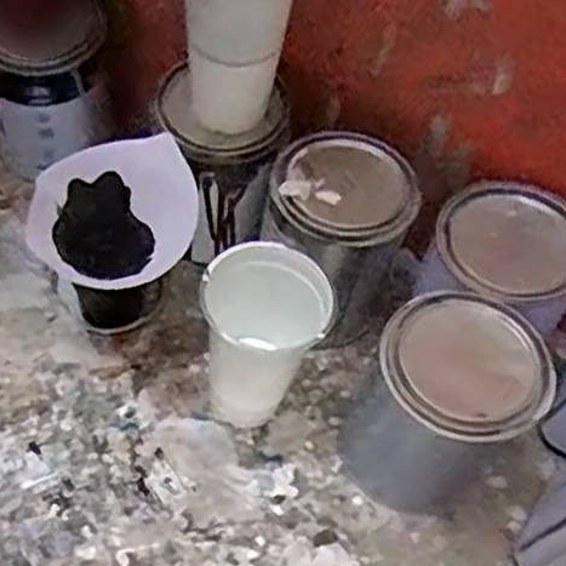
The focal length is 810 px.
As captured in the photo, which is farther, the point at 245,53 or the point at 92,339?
the point at 92,339

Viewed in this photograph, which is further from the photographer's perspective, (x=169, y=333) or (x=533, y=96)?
(x=169, y=333)

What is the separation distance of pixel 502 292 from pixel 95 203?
29.3cm

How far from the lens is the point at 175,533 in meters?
0.556

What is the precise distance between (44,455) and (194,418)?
116mm

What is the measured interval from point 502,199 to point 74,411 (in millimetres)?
342

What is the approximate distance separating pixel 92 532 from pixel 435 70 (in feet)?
1.302

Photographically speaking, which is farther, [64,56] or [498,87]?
[64,56]

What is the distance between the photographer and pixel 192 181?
58.8 cm

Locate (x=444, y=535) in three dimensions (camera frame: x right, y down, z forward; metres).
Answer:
(0.116, 0.182, 0.589)

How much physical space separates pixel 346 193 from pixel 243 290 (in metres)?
0.108

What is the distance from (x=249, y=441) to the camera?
60.4 centimetres

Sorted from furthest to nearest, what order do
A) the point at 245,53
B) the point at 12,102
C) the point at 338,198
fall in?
the point at 12,102, the point at 338,198, the point at 245,53

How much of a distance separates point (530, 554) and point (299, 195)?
0.961 feet

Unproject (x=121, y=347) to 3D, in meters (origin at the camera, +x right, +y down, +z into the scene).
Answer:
(-0.128, 0.051, 0.638)

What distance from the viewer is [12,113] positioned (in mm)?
654

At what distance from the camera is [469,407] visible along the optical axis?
0.508 m

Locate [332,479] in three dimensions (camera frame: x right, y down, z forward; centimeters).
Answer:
(3.7, 14.6, 60.2)

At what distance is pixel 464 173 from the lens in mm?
635

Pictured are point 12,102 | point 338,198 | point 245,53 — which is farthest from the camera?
point 12,102

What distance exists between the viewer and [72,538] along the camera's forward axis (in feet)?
1.768

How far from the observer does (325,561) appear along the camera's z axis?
56.3 cm

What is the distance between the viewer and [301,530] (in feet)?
1.884
